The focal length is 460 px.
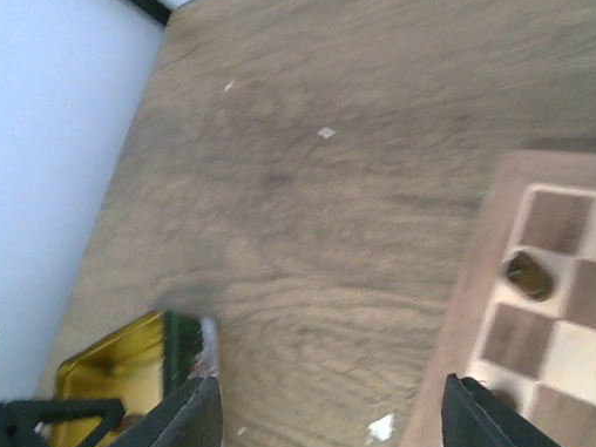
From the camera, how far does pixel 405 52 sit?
36.2 centimetres

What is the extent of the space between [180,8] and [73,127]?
23.5 cm

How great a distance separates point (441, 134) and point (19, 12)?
60.1cm

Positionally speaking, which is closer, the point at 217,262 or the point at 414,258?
the point at 414,258

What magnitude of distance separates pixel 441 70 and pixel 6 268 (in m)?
0.598

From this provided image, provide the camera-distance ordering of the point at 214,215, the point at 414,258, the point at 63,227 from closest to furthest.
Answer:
1. the point at 414,258
2. the point at 214,215
3. the point at 63,227

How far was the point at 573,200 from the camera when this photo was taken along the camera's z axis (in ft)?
0.714

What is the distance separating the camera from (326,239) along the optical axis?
350 millimetres

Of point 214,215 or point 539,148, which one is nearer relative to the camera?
point 539,148

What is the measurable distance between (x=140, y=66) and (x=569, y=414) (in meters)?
0.746

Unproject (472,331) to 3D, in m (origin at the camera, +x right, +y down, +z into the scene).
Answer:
(0.090, 0.056, 0.229)

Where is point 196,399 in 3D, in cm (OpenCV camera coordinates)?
(-1.8, 3.1, 8.1)

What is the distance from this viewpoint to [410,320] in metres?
0.282

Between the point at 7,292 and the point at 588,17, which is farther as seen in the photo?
the point at 7,292

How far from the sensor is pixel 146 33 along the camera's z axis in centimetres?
75.1

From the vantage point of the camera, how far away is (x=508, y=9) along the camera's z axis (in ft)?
1.022

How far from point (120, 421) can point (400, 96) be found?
0.333m

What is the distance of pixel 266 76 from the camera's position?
1.576 ft

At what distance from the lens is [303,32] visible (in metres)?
0.466

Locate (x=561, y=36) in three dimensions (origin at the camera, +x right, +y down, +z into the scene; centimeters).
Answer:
(16.5, -11.7, 27.8)

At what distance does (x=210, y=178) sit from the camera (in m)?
0.486

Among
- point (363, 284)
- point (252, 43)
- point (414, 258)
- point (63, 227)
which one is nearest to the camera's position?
point (414, 258)

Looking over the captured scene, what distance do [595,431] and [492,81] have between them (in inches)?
8.59
